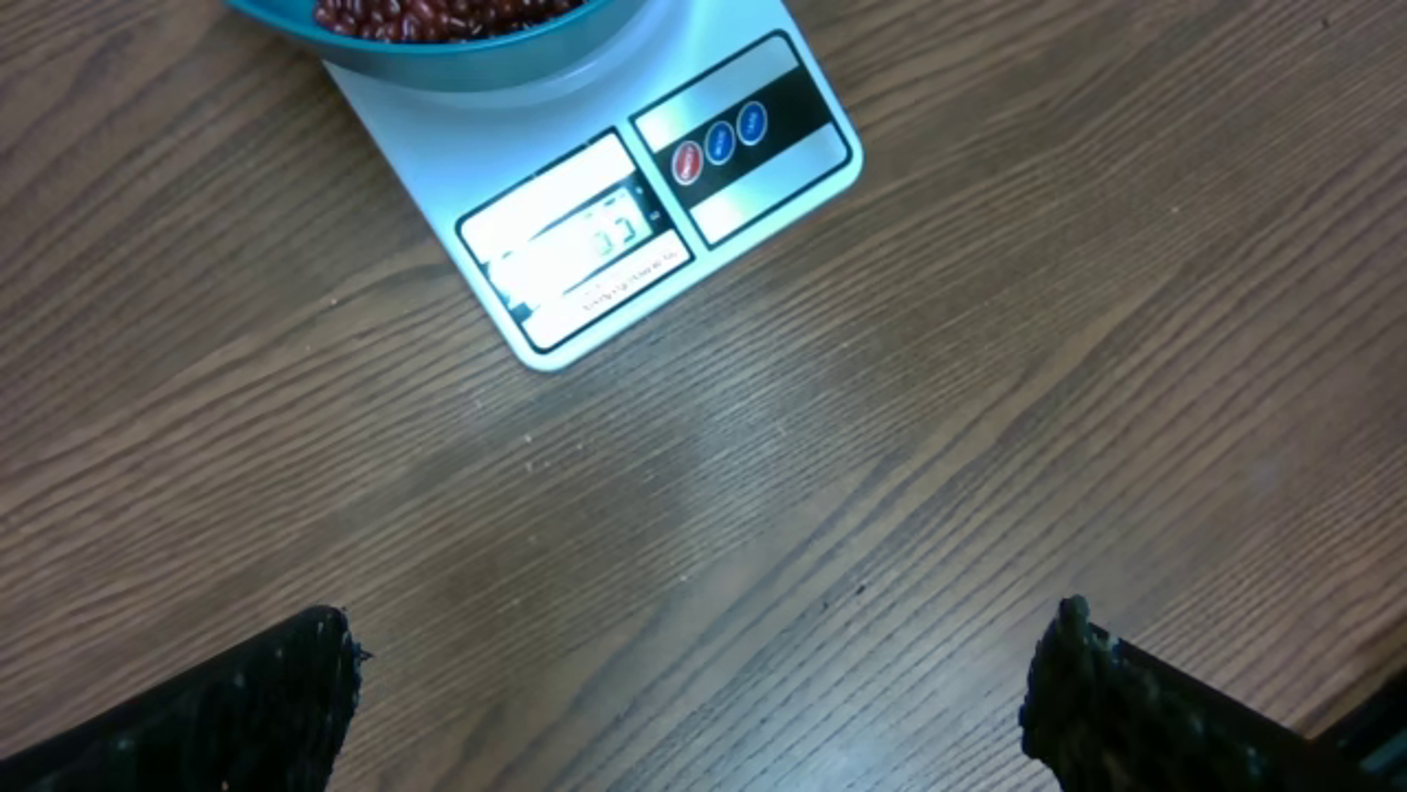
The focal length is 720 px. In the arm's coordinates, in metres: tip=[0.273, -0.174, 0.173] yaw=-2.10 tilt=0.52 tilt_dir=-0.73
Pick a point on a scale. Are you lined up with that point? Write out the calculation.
Scale: pixel (599, 179)
Where the gripper would land: (649, 507)
Gap right in the picture ≈ -0.020 m
Gap up in the picture ≈ 0.120 m
Picture right, in the arm's axes = (cos(yaw), sin(yaw)) = (cos(-2.10), sin(-2.10)) = (-0.505, -0.863)
Picture up, in the arm's axes = (-sin(yaw), cos(yaw)) = (0.863, -0.505)
Move = gap right * picture right + gap up * picture up = -0.020 * (-0.505, -0.863) + 0.120 * (0.863, -0.505) = (0.114, -0.043) m
Goal = tip + move = (0.273, -0.174) + (0.114, -0.043) = (0.387, -0.217) m
Distance to move = sqrt(0.114^2 + (-0.043)^2) = 0.122 m
Lined up (within 0.02 m)? 0.122 >= 0.02, so no
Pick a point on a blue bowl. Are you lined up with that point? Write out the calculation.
Blue bowl: pixel (399, 67)
Where the gripper would land: (649, 507)
Gap right in the picture ≈ -0.073 m
Gap up in the picture ≈ 0.129 m
Picture right, in the arm's axes = (cos(yaw), sin(yaw)) = (cos(-2.10), sin(-2.10)) = (-0.505, -0.863)
Picture up, in the arm's axes = (-sin(yaw), cos(yaw)) = (0.863, -0.505)
Move = gap right * picture right + gap up * picture up = -0.073 * (-0.505, -0.863) + 0.129 * (0.863, -0.505) = (0.148, -0.002) m
Goal = tip + move = (0.273, -0.174) + (0.148, -0.002) = (0.421, -0.176) m
Distance to move = sqrt(0.148^2 + (-0.002)^2) = 0.148 m
Lined up (within 0.02 m)? 0.148 >= 0.02, so no
